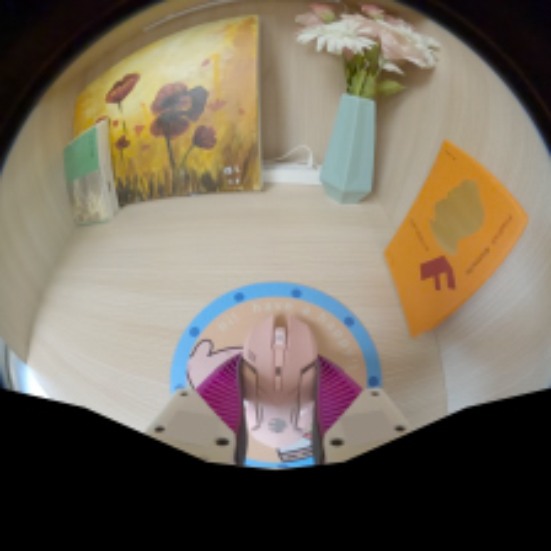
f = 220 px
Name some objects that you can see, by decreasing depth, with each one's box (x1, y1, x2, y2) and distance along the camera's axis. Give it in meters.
white power strip: [263, 162, 322, 184], 0.390 m
light blue vase: [320, 93, 376, 204], 0.289 m

